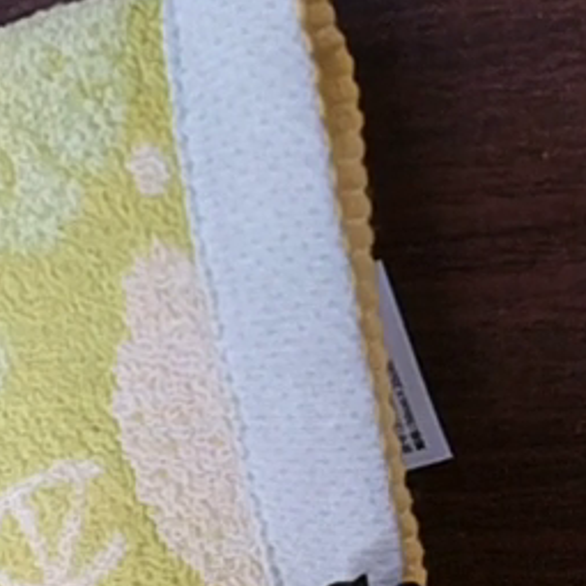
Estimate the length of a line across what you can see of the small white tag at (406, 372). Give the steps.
Physical size ≈ 3.1 cm
Endpoints: (379, 260), (430, 465)
Apparent size = √((430 − 379)² + (465 − 260)²) = 211 px
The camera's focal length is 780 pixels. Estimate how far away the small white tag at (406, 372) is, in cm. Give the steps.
Distance = focal length × physical size / apparent size = 780 × 3.1 / 211 = 11.5 cm
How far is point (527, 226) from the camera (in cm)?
10.6
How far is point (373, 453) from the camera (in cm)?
9.5
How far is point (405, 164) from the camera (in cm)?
11.0
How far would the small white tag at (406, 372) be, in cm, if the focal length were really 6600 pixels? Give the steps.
Distance = focal length × physical size / apparent size = 6600 × 3.1 / 211 = 97.0 cm
